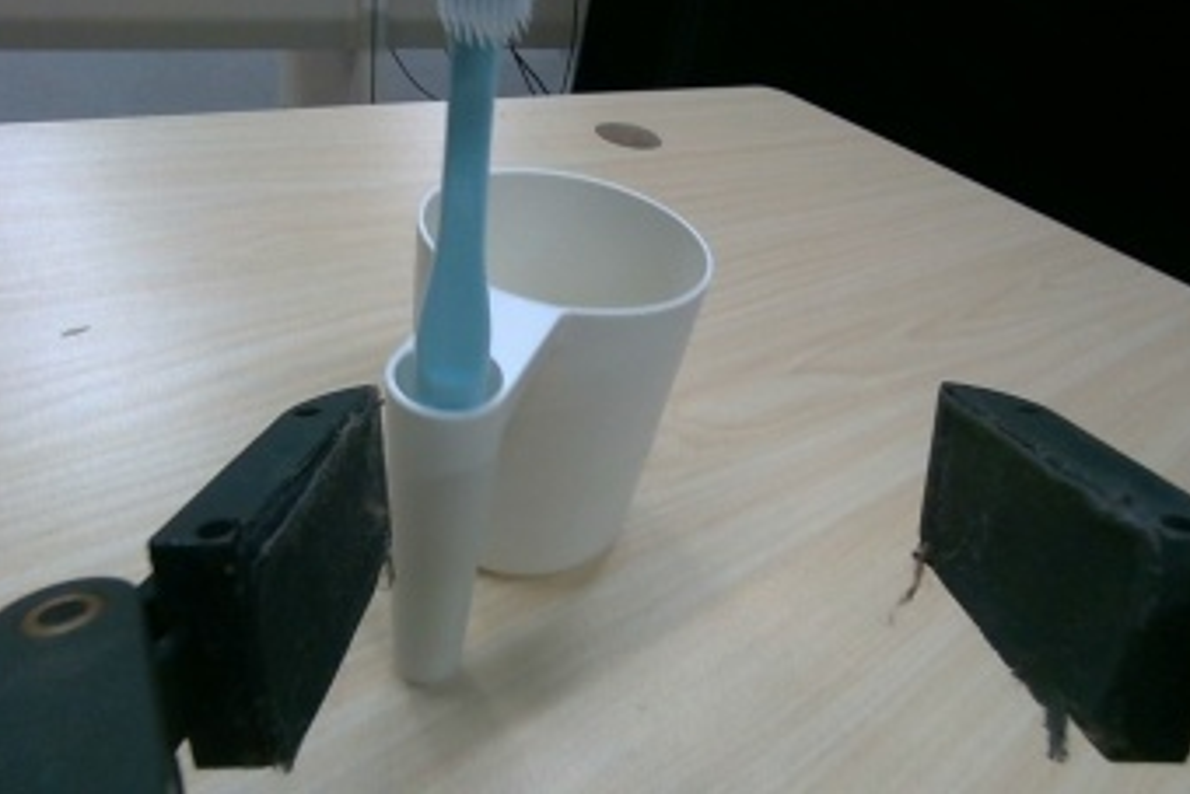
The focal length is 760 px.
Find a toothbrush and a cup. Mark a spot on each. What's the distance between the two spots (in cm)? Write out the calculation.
Toothbrush: pixel (456, 365), depth ≈ 12.6 cm
Cup: pixel (540, 487), depth ≈ 19.8 cm
Offset across the image ≈ 3.2 cm
Depth offset = 19.8 − 12.6 = 7.2 cm
Distance = √(offset across the image² + depth offset²) = √(3.2² + 7.2²) = 7.9 cm
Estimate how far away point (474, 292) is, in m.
0.119
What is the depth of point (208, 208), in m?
0.353
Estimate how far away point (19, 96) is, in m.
1.195
